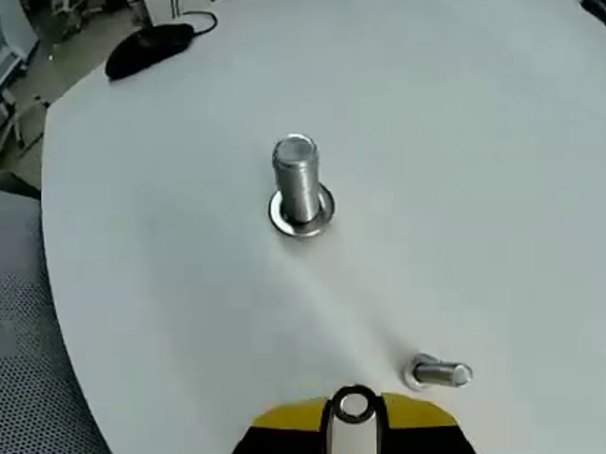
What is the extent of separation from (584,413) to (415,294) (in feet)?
0.517

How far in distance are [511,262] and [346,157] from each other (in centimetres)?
12.9

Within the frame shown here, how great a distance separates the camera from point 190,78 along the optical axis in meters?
0.264

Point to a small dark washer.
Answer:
[355, 404]

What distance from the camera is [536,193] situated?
0.184m

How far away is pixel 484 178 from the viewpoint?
191 mm

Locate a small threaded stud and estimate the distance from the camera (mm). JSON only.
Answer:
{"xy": [440, 375], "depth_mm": 108}

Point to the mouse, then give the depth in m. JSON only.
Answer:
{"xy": [149, 49], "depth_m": 0.275}

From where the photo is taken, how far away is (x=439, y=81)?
0.237 m

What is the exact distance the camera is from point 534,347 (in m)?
0.140

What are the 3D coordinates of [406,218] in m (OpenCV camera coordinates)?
(0.063, -0.006, 0.183)

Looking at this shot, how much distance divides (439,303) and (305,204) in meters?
0.092

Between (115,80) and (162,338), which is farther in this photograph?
(115,80)

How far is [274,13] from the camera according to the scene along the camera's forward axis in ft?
1.015

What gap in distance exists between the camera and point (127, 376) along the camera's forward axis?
6.13 inches

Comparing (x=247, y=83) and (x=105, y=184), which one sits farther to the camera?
(x=247, y=83)

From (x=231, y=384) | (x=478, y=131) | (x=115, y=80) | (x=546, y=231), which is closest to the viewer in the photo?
(x=231, y=384)

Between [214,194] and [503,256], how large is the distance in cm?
19.3

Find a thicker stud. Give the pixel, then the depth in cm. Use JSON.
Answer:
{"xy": [297, 182], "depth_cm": 14.0}

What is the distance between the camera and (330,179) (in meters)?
0.198

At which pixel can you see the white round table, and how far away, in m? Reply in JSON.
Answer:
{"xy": [514, 159], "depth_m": 0.198}

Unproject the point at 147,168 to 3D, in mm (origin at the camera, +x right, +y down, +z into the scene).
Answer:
(-122, -48, 220)
